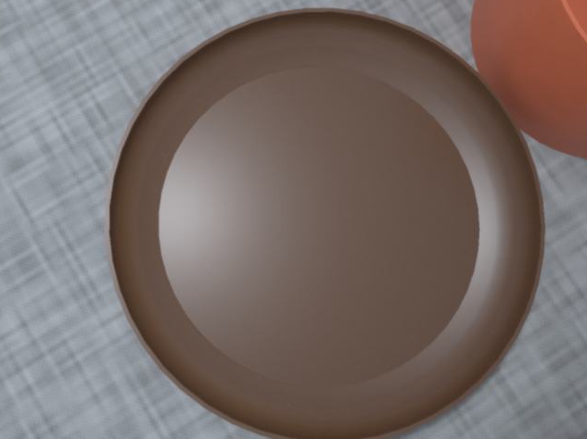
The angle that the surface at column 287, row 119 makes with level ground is 0°.
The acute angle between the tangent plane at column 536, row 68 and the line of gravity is 3°.
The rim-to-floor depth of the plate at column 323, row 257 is 2.1 centimetres.
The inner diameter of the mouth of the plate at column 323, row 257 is 20.4 centimetres.
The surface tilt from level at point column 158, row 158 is 26°.
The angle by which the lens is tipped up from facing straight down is 9°.
